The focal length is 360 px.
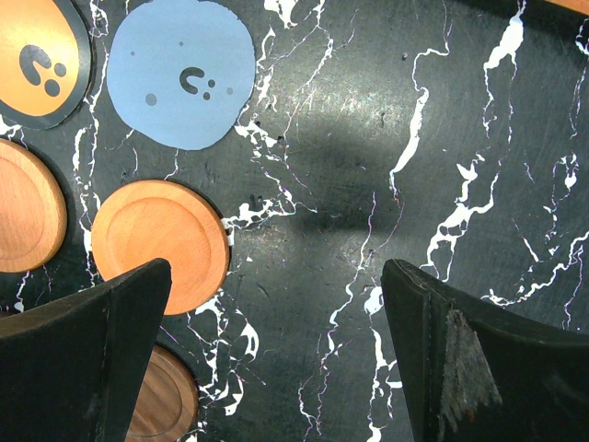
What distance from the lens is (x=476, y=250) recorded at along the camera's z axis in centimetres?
21.8

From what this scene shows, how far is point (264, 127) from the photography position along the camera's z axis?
211mm

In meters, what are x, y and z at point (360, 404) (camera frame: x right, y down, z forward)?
(0.046, 0.127, 0.253)

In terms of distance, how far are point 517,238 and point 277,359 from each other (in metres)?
0.172

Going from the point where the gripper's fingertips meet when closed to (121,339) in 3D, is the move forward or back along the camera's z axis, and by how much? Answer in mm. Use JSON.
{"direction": "back", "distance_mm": 45}

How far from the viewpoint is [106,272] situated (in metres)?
0.236

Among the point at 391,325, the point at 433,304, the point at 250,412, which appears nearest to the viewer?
the point at 433,304

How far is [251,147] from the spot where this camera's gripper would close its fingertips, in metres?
0.092

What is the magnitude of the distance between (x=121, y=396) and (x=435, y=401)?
8.9 centimetres

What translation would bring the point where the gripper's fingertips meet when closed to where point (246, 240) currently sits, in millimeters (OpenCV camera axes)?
(-23, -6, 81)

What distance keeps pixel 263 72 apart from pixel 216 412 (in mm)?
237

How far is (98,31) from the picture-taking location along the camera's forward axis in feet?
0.678

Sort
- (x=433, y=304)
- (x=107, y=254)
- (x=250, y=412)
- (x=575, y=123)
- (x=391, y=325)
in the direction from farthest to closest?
(x=250, y=412) > (x=107, y=254) > (x=575, y=123) > (x=391, y=325) > (x=433, y=304)

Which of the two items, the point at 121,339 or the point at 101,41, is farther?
the point at 101,41

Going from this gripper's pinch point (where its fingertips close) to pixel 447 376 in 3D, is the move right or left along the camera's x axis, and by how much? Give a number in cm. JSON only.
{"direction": "right", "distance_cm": 4.6}

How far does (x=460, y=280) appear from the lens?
0.224 m

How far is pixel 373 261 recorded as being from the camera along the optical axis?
8.90 inches

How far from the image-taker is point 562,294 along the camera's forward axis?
220 millimetres

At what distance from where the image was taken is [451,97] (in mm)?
198

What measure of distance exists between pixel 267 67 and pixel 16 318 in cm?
17.0

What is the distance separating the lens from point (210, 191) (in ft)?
0.734

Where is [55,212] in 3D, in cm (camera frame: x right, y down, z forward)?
(-15.2, -0.8, 22.8)

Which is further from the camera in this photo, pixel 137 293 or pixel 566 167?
pixel 566 167

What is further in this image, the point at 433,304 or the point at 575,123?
the point at 575,123

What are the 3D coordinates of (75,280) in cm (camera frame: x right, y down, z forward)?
(-15.1, 3.9, 24.8)

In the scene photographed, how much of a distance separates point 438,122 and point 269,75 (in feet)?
0.325

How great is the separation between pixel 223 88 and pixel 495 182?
0.166 metres
